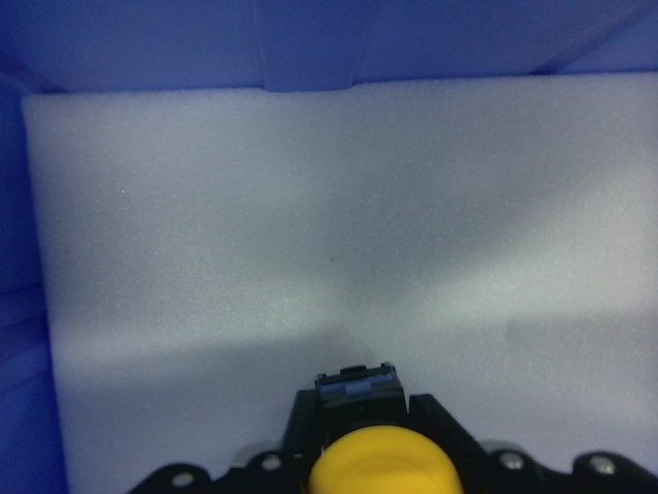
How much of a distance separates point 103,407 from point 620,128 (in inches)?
9.41

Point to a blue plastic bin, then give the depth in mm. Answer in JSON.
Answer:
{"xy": [307, 40], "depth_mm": 143}

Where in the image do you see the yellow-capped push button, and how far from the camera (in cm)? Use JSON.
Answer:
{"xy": [382, 468], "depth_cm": 11.0}

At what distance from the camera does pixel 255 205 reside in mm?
191

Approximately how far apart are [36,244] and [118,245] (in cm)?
3.0

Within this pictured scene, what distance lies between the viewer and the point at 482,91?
193 mm

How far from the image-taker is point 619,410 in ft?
0.67

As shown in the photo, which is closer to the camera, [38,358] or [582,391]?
[38,358]

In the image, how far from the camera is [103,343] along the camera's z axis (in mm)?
188

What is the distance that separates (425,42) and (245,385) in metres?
0.14

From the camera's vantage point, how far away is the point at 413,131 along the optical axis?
19.3cm

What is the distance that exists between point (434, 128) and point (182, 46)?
10.0 cm

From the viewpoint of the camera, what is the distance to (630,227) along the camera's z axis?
20.1cm

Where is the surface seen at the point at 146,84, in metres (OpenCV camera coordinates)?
(-0.068, -0.060, 0.176)

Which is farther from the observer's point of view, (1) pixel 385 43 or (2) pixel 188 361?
(2) pixel 188 361

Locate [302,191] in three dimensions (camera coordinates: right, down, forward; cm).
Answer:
(-1.1, -2.2, 19.2)

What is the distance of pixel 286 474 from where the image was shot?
4.18 inches

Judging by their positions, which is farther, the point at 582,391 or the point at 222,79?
the point at 582,391

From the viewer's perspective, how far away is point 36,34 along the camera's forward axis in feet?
0.42
